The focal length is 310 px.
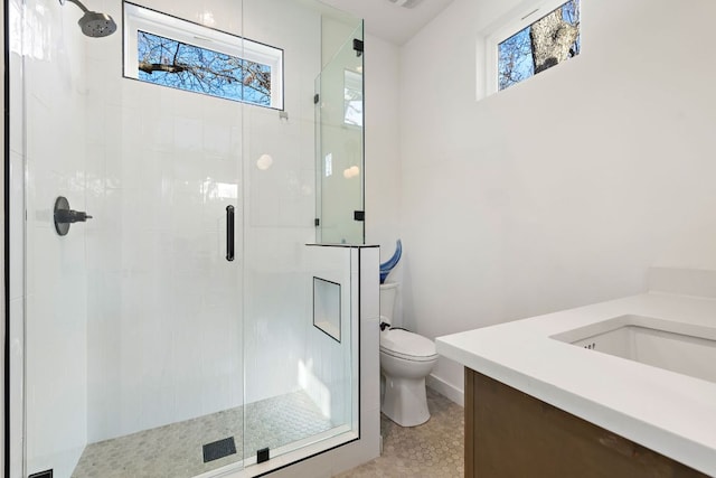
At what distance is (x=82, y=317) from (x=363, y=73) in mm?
1966

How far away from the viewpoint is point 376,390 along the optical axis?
5.08 feet

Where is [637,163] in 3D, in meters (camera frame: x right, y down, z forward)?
(1.12, -0.30, 1.26)

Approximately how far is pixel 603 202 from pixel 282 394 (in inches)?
77.8

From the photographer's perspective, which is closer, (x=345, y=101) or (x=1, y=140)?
(x=1, y=140)

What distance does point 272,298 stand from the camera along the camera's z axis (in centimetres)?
195

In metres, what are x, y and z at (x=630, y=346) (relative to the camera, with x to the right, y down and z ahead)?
(0.74, 0.29, 0.86)

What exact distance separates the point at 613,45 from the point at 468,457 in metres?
1.67

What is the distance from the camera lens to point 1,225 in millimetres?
773

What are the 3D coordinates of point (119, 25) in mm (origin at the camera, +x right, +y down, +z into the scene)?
(-1218, -1090, 1604)

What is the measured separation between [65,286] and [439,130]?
2178 millimetres

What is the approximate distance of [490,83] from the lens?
75.8 inches

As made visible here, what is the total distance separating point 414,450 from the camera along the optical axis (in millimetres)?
1555

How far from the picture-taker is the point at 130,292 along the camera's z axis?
5.43 ft

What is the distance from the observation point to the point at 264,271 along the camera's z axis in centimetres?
194

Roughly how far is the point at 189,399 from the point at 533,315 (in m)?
1.92

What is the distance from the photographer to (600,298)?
1.37m

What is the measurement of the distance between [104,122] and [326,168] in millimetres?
1181

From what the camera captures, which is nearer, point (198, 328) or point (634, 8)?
point (634, 8)

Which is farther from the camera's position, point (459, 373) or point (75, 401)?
point (459, 373)

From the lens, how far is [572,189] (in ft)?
4.80

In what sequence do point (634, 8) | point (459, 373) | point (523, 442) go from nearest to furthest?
1. point (523, 442)
2. point (634, 8)
3. point (459, 373)

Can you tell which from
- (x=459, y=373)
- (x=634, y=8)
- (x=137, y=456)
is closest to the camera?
(x=634, y=8)
